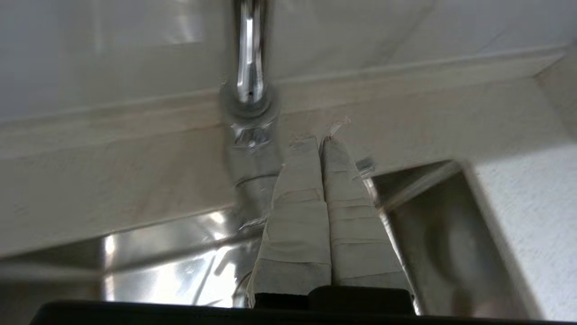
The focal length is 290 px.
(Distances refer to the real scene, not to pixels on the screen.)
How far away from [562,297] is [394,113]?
0.28 m

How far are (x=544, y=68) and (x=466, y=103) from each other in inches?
5.38

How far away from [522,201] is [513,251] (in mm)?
67

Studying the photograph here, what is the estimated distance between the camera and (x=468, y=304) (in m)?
0.40

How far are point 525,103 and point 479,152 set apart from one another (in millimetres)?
126

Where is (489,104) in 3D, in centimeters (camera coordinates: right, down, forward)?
(29.7, -8.8, 42.3)

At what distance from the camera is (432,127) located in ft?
1.31

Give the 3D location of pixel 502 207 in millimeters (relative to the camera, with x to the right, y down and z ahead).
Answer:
(269, 56, 361)

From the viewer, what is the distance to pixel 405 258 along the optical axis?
1.692 feet

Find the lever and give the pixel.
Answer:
[366, 164]

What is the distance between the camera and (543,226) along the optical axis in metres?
0.35

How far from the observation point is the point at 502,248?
347 millimetres

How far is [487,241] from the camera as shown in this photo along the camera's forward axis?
356 mm

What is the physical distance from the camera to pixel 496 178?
0.38 m

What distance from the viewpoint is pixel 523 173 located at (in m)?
0.38
